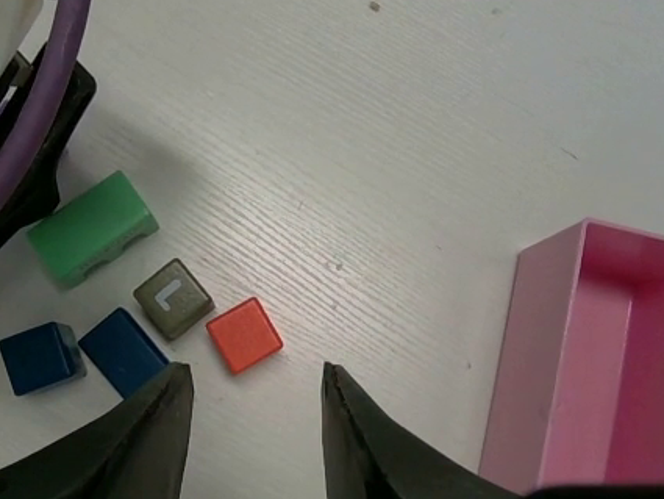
Query: Relative to the pink tray at 605,376, is steering to the right a move away from or toward it?
Result: Toward
Query: Dragging the pink tray at 605,376 to the right in the image: away from the centre or toward the centre?
Result: Away from the centre
